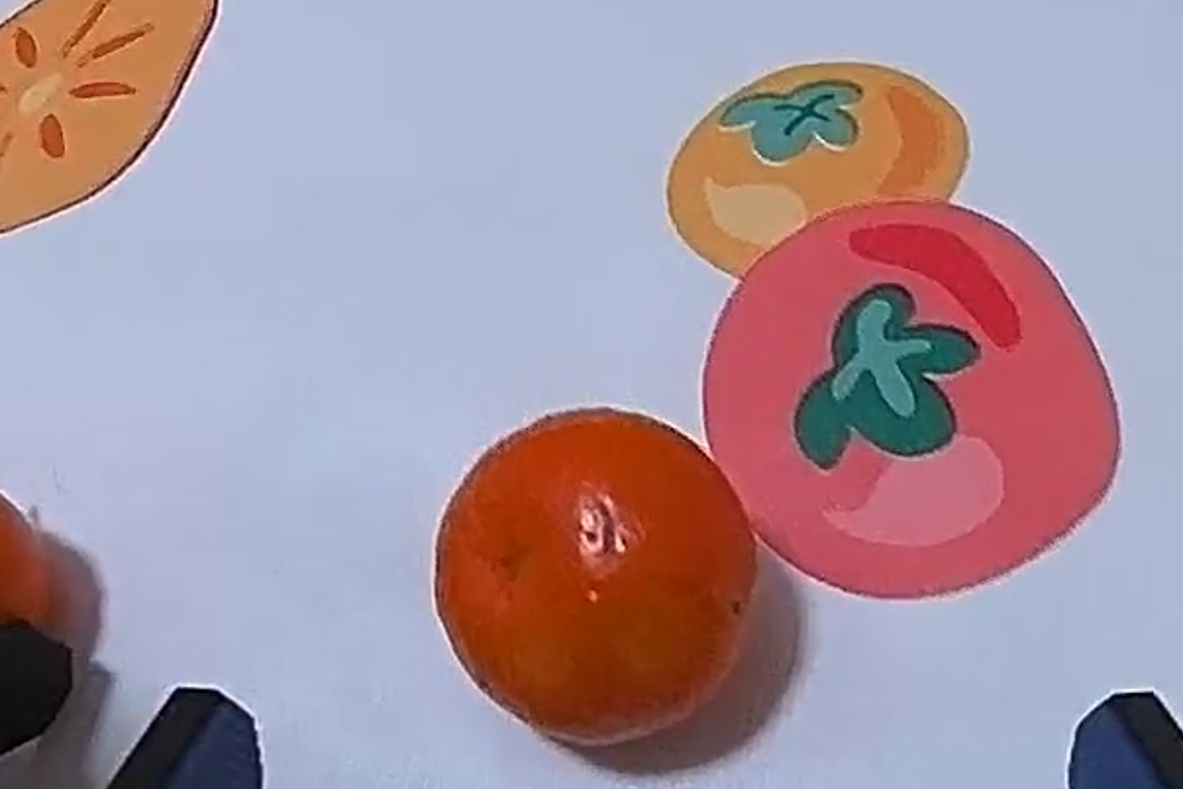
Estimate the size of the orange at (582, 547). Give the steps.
Actual size ~ 3.7 cm
Opposite edges: (523, 428), (671, 725)
Apparent size = sqrt((671 - 523)**2 + (725 - 428)**2) = 332 px
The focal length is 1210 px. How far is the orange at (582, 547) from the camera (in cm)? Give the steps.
Depth = focal length * actual size / apparent size = 1210 * 3.7 / 332 = 13.5 cm
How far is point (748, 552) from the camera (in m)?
0.134
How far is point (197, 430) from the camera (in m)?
0.183
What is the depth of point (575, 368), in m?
0.177
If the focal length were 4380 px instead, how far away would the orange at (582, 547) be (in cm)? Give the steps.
Depth = focal length * actual size / apparent size = 4380 * 3.7 / 332 = 48.8 cm
